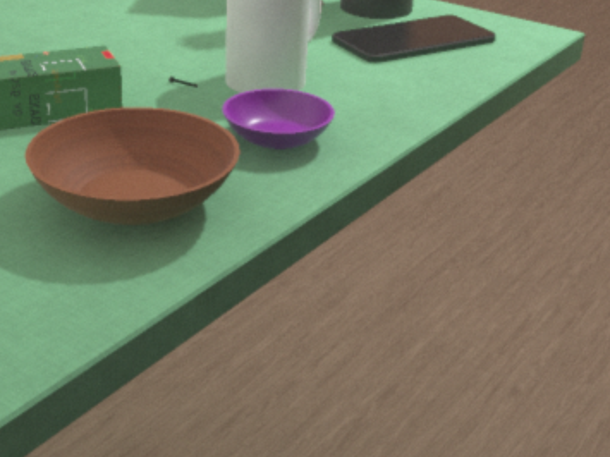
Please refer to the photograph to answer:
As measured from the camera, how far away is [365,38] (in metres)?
0.91

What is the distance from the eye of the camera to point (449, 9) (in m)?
1.03

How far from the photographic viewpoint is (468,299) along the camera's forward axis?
6.182ft

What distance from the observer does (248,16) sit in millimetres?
763

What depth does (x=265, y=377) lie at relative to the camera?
1648 millimetres

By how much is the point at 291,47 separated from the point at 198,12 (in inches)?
9.19

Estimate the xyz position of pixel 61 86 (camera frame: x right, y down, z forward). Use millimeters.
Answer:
(-183, -107, 715)

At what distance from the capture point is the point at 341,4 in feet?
3.31

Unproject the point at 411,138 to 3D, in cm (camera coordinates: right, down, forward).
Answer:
(8.0, -6.9, 73.8)

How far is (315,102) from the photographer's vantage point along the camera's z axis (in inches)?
29.02

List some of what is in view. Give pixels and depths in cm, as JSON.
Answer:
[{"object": "phone", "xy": [413, 38], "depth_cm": 91.3}, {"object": "bowl", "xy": [133, 164], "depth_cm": 66.1}]

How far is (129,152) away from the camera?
26.15 inches
